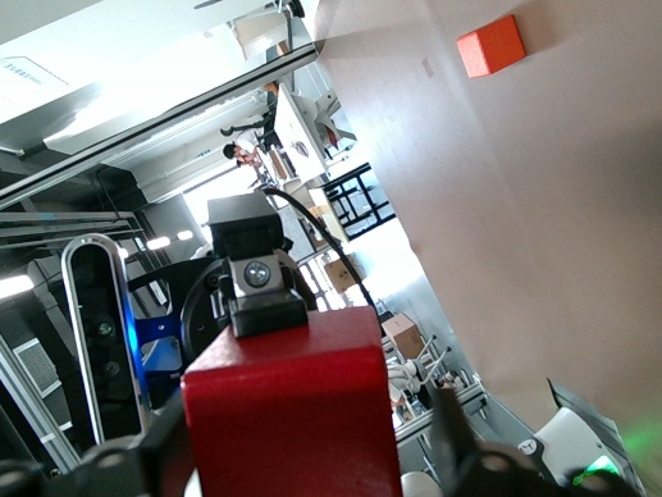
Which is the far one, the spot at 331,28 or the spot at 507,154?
spot at 331,28

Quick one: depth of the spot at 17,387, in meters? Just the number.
1.476

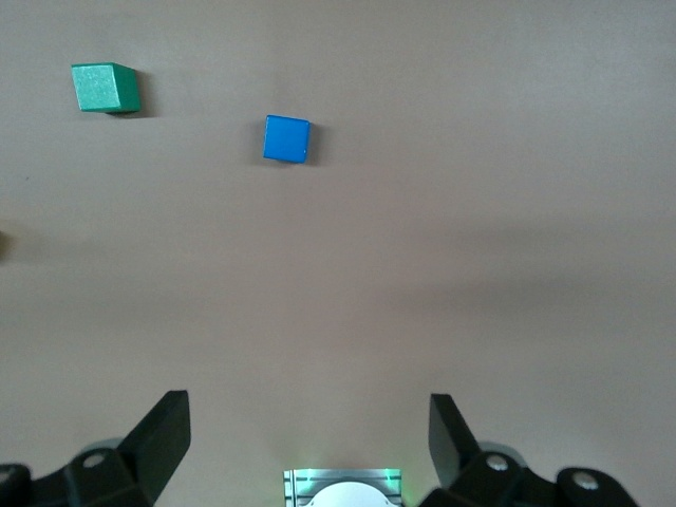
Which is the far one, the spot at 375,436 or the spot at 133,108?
spot at 375,436

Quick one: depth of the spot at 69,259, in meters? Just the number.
0.575

